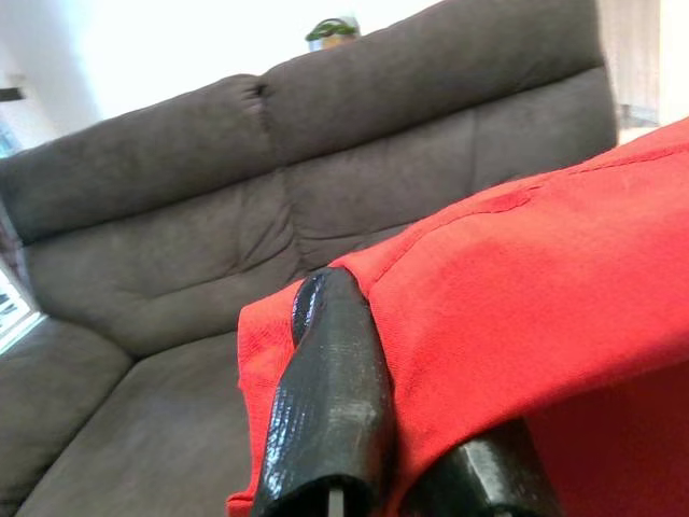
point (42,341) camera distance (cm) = 92.9
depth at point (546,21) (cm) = 83.9
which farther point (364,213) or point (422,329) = point (364,213)
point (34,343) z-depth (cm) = 92.8
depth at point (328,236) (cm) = 93.3
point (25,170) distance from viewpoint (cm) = 93.6
